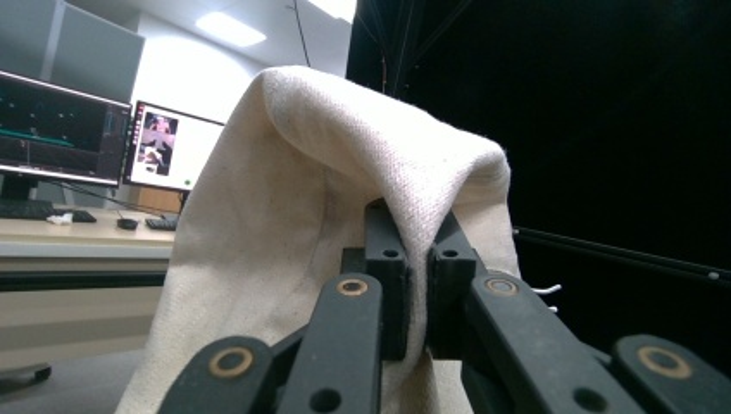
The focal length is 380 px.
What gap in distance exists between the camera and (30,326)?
114.6 centimetres

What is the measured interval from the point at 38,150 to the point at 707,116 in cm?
204.3

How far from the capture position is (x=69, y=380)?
1573 millimetres

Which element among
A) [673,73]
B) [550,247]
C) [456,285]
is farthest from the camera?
[550,247]

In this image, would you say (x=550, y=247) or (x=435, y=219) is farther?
(x=550, y=247)

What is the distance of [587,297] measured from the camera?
96.2 cm

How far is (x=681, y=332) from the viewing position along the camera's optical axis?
2.699 ft

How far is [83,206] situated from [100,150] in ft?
1.43

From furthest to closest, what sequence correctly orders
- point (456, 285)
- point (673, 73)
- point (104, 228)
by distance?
1. point (104, 228)
2. point (673, 73)
3. point (456, 285)

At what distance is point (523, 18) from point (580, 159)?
1.580 feet

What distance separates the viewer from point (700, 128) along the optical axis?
80.0 centimetres

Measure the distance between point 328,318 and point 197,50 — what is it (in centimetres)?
410.3

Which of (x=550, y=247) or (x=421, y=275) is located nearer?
(x=421, y=275)

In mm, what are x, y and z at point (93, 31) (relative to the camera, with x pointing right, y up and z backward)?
(-1308, 844, -1786)

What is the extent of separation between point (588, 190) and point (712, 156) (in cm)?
24.5

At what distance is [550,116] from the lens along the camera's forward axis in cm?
104.4

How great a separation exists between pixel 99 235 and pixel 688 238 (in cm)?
167.0

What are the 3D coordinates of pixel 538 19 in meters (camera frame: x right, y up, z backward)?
(0.508, 0.551, -1.092)

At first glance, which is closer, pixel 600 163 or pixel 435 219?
pixel 435 219

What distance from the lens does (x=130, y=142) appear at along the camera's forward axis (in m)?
1.58

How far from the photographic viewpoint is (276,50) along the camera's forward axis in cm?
383.2

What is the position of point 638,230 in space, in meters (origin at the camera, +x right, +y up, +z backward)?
(0.646, -0.054, -0.878)

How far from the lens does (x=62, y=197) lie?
1725 millimetres
